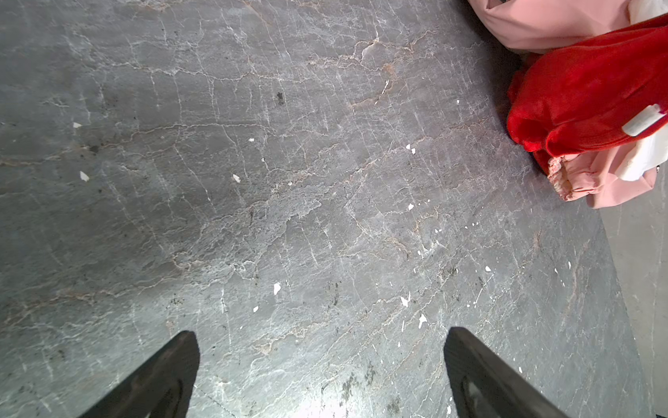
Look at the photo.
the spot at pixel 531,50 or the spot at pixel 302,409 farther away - The spot at pixel 531,50
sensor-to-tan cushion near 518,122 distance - Not found
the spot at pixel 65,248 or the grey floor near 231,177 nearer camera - The spot at pixel 65,248
